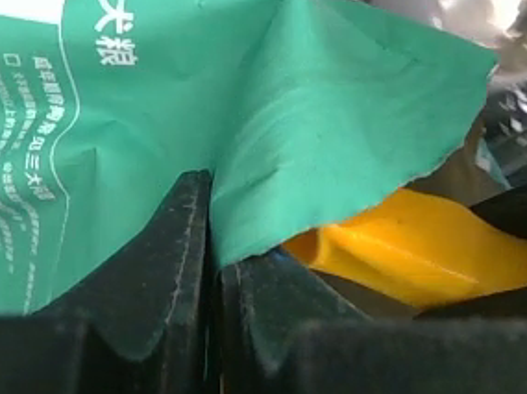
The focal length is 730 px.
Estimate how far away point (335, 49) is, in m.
0.147
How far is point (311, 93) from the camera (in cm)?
13.3
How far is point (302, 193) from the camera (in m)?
0.115
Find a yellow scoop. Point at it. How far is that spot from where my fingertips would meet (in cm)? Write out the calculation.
Where the fingertips would meet: at (212, 193), depth ≈ 14.9 cm
Yellow scoop: at (422, 250), depth ≈ 17.1 cm
Ahead = object depth - fingertip depth = 17.1 - 14.9 = 2.2 cm
Right of the fingertips ≈ 4.9 cm
Down from the fingertips ≈ 1.6 cm
Distance = sqrt(ahead^2 + right^2 + down^2) = sqrt(2.2^2 + 4.9^2 + 1.6^2) = 5.6 cm
